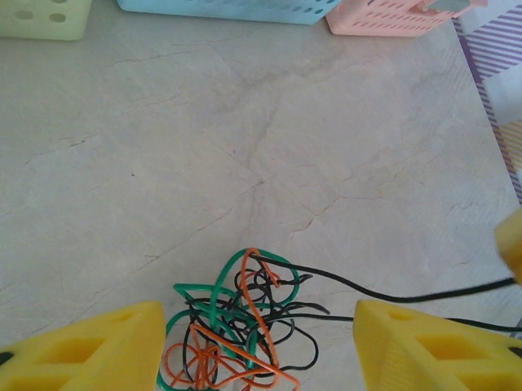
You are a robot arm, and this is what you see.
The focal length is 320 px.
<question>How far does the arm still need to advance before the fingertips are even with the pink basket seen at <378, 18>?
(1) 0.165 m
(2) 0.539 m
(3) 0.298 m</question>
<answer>(3) 0.298 m</answer>
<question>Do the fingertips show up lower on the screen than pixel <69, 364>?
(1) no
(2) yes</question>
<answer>(1) no</answer>
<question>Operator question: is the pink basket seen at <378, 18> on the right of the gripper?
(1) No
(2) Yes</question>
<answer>(2) Yes</answer>
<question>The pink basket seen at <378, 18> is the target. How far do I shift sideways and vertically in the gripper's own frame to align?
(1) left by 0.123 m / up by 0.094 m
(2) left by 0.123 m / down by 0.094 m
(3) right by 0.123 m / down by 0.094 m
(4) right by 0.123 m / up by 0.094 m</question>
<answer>(4) right by 0.123 m / up by 0.094 m</answer>
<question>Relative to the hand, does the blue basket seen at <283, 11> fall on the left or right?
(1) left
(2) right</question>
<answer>(2) right</answer>
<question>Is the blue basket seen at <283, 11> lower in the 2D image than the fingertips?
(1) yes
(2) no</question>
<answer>(2) no</answer>
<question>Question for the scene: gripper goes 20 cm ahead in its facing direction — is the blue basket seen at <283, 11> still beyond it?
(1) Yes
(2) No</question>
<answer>(1) Yes</answer>
